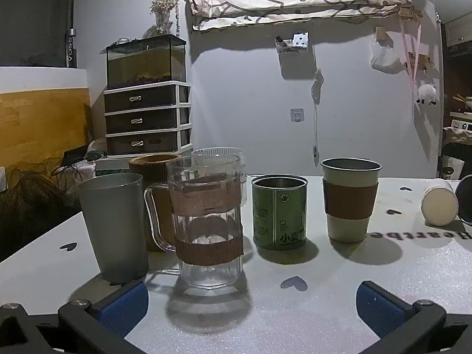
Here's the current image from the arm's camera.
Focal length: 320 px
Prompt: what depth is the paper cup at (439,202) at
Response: 441 mm.

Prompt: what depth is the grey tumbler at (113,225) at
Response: 316 mm.

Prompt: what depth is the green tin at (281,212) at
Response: 393 mm.

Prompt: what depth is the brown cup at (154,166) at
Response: 373 mm.

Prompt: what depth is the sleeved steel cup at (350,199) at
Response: 395 mm.

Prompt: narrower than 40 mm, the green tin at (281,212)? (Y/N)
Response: N.

